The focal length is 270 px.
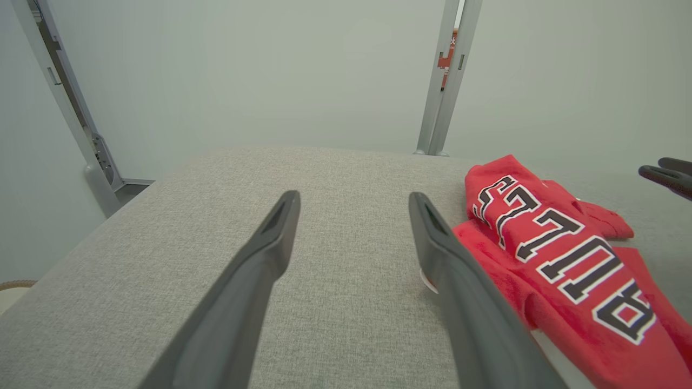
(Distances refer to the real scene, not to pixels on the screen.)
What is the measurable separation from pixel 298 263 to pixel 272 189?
0.128 metres

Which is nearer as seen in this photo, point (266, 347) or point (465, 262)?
point (465, 262)

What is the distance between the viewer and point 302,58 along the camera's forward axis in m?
0.654

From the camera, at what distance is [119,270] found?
0.755 feet

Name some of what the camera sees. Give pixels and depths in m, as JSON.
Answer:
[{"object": "metal post", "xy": [446, 81], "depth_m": 0.674}]

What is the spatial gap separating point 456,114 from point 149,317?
74.6cm

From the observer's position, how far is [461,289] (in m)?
0.067

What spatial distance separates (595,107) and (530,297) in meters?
0.809

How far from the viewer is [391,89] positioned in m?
0.686

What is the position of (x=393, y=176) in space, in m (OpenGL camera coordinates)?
(0.069, 0.013, -0.369)

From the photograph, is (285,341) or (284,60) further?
(284,60)

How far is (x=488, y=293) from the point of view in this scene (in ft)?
0.211

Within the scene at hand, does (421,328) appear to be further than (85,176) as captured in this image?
No

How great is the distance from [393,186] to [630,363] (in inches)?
9.95

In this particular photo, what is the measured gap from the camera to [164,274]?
0.227m

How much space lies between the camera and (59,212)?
0.536m

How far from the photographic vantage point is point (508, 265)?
0.180m

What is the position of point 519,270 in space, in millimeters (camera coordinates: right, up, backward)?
(114, -55, -170)
